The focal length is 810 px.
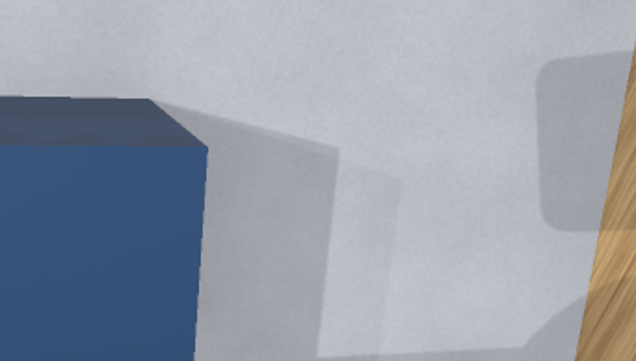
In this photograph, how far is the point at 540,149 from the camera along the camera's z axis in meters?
0.181

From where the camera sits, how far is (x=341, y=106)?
16.3 cm

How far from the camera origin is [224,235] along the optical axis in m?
0.160

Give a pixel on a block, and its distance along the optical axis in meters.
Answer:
(26, 276), 0.102 meters

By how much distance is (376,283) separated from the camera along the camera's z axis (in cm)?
17.5

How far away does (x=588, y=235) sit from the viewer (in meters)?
0.191

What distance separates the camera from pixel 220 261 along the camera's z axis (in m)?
0.161

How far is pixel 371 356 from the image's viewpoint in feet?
0.589

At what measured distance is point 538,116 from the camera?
0.179 m
